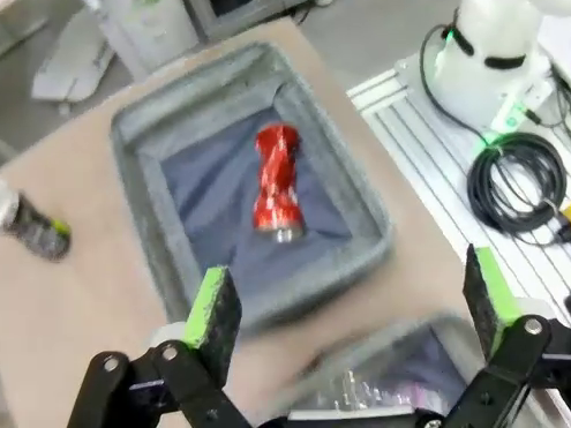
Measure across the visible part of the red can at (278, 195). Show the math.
Actual span ≈ 12.4 cm
Edges: (278, 124), (278, 240)
Span in the image = 240 - 124 = 116 px
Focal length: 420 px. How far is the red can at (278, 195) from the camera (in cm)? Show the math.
Depth = focal length * actual span / span in the image = 420 * 12.4 / 116 = 44.9 cm
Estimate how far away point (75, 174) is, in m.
0.497
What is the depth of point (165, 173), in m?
0.478
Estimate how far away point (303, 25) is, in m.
1.705
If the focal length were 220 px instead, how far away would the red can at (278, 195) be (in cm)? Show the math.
Depth = focal length * actual span / span in the image = 220 * 12.4 / 116 = 23.5 cm
